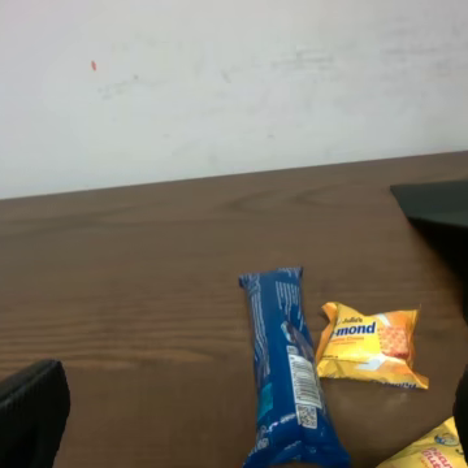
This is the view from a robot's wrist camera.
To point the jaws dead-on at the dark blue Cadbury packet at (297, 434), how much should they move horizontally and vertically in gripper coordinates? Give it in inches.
Move the gripper 0.8 in to the right and 4.8 in down.

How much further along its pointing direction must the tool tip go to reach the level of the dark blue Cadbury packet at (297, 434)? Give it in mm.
About 83 mm along the axis.

